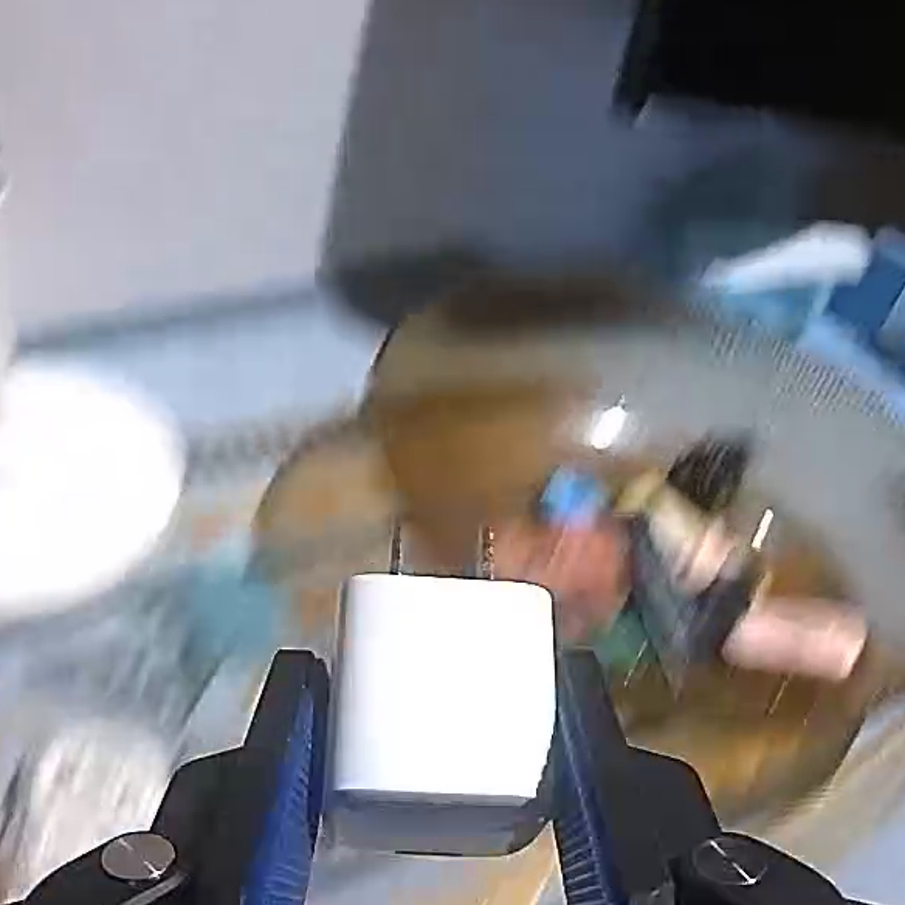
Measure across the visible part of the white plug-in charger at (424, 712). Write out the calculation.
True span: about 2.5 cm
Edge pixels: (331, 708), (556, 719)
Span in the image = sqrt((556 - 331)^2 + (719 - 708)^2) = 225 px
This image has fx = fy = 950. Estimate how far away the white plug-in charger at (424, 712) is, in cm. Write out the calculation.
Depth = focal length * true span / span in the image = 950 * 2.5 / 225 = 10.6 cm
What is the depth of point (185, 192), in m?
0.444
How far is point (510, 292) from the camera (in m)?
0.445
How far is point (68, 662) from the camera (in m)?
0.306
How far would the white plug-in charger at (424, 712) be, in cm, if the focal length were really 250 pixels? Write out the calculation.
Depth = focal length * true span / span in the image = 250 * 2.5 / 225 = 2.8 cm
